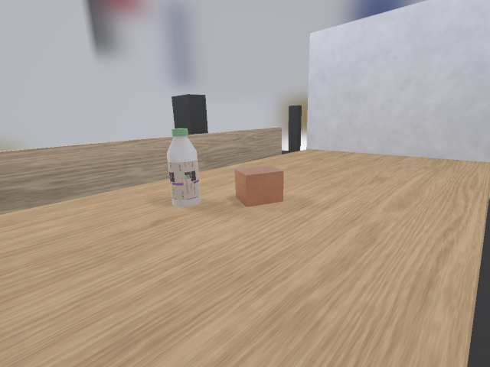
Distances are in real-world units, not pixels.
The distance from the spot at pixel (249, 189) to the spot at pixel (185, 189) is 4.9 in.
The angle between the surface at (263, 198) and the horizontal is 90 deg.
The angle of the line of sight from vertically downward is 75 deg.
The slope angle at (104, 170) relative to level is 90 deg.
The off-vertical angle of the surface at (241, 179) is 0 deg.
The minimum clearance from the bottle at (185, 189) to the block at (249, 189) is 2.9 in.
